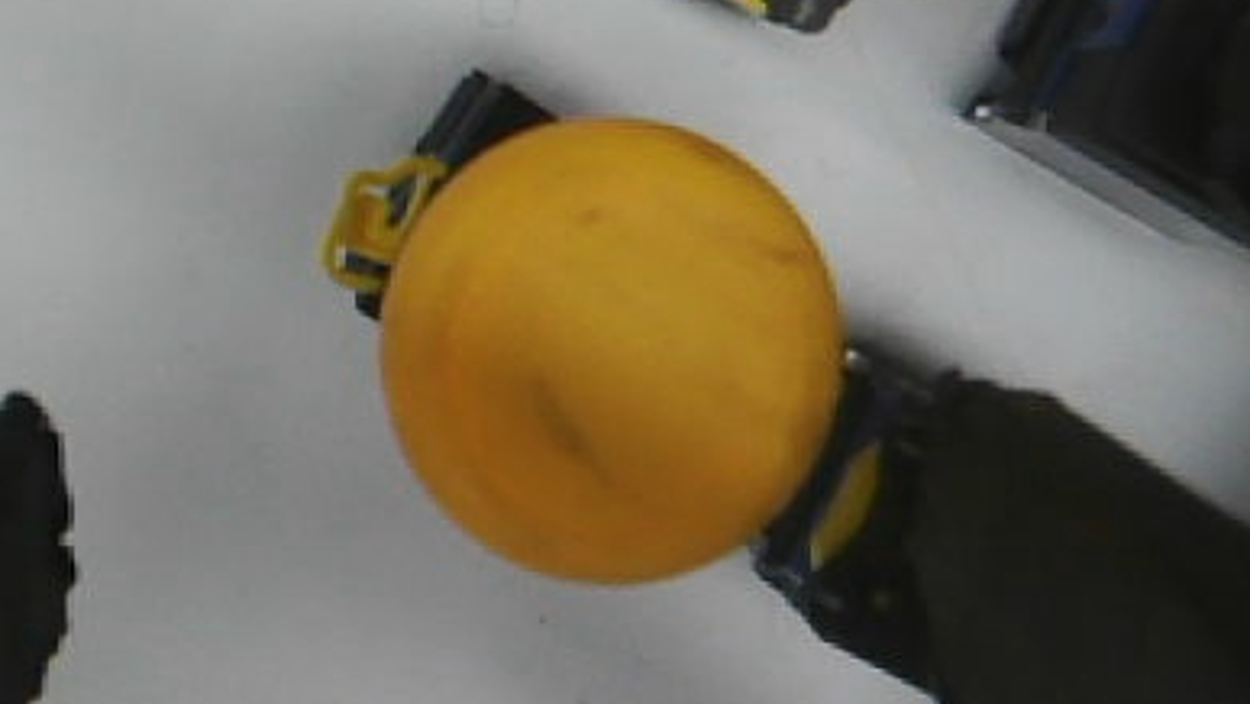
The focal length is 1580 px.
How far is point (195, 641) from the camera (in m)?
0.203
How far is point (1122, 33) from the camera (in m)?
0.177
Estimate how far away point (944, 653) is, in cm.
12.0
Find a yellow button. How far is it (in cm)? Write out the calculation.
Pixel: (612, 308)
Opposite edges: (382, 350), (841, 350)
Size in pixels = 841 - 382 = 459 px
True size ≈ 3.8 cm
Depth = focal length · true size / size in pixels = 1580 · 3.8 / 459 = 13.1 cm
